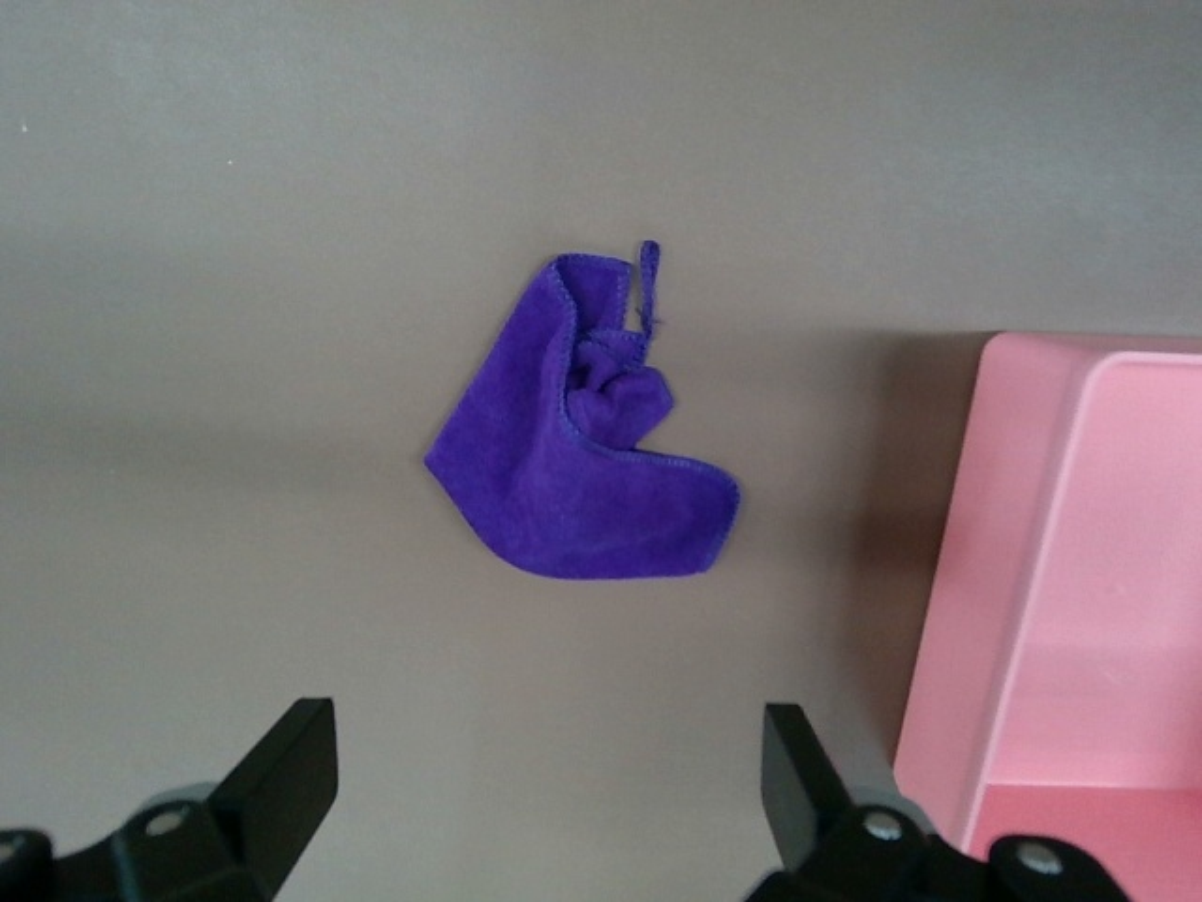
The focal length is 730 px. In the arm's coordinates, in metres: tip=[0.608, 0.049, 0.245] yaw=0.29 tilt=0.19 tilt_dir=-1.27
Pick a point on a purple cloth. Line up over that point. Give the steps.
Purple cloth: pixel (536, 461)
Going straight down, the gripper lands at: (578, 448)
Gap right in the image ≈ -0.022 m
Gap up in the image ≈ -0.012 m
Image right, in the arm's axes = (cos(yaw), sin(yaw)) = (cos(0.29), sin(0.29)) = (0.958, 0.286)
Image up, in the arm's axes = (-sin(yaw), cos(yaw)) = (-0.286, 0.958)
Move = gap right · image right + gap up · image up = -0.022 · (0.958, 0.286) + (-0.012) · (-0.286, 0.958) = (-0.018, -0.018) m
New position = tip + move = (0.608, 0.049) + (-0.018, -0.018) = (0.590, 0.031) m
Distance to move = √((-0.018)² + (-0.018)²) = 0.025 m
Lined up before the move (within 0.02 m)? 0.025 ≥ 0.02, so no
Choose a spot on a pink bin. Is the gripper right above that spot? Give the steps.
Pink bin: pixel (1054, 713)
Going straight down, the gripper lands at: (578, 448)
Gap right in the image ≈ 0.303 m
Gap up in the image ≈ -0.196 m
Image right, in the arm's axes = (cos(yaw), sin(yaw)) = (cos(0.29), sin(0.29)) = (0.958, 0.286)
Image up, in the arm's axes = (-sin(yaw), cos(yaw)) = (-0.286, 0.958)
Move = gap right · image right + gap up · image up = 0.303 · (0.958, 0.286) + (-0.196) · (-0.286, 0.958) = (0.346, -0.101) m
New position = tip + move = (0.608, 0.049) + (0.346, -0.101) = (0.954, -0.052) m
Distance to move = √(0.346² + (-0.101)²) = 0.360 m
Lined up (within 0.02 m)? 0.360 ≥ 0.02, so no
